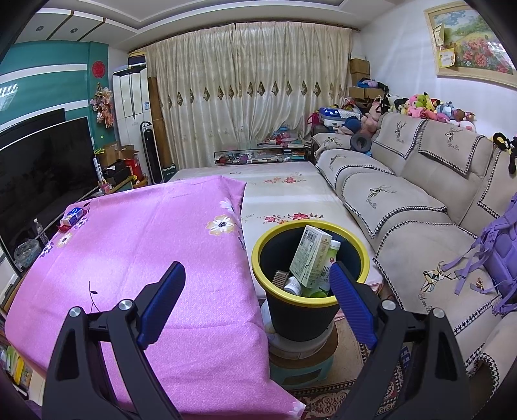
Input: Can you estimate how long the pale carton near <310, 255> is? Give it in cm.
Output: 12.7 cm
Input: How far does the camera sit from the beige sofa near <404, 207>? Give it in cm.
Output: 83.0 cm
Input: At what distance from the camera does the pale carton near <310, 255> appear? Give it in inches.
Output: 15.8 in
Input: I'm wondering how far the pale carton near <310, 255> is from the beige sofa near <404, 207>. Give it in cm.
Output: 79.3 cm
